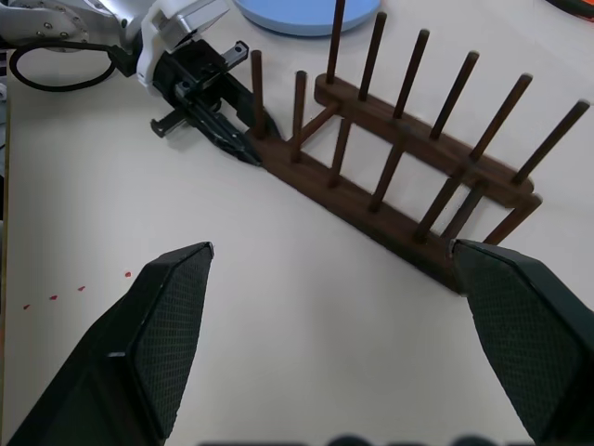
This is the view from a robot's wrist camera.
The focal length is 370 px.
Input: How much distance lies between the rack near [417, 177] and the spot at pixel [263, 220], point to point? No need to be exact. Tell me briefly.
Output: Around 14 centimeters, point to point.
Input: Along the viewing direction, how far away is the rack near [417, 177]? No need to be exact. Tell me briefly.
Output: About 31 centimeters from the camera.
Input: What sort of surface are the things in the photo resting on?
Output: They are resting on a plain white tabletop.
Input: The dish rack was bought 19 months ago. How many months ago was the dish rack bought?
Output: The dish rack was bought 19 months ago.
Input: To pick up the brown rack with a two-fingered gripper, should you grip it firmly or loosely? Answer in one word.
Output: Firmly
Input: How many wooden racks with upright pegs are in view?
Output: There is one wooden rack.
